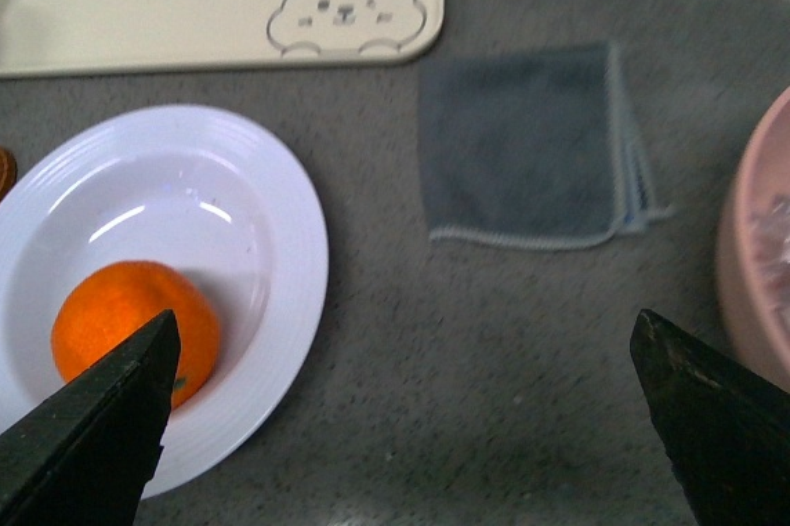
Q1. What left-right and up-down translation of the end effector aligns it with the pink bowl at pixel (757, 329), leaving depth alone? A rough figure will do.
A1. Right 125 millimeters, down 56 millimeters.

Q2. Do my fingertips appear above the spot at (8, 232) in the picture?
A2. No.

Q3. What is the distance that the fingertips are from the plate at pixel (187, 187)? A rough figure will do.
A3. 268 millimeters.

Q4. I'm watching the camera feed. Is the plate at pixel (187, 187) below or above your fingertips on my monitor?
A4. Above.

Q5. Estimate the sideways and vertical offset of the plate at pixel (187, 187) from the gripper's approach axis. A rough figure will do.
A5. Left 110 millimeters, down 94 millimeters.

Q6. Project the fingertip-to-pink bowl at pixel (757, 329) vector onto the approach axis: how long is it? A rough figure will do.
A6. 58 millimeters.

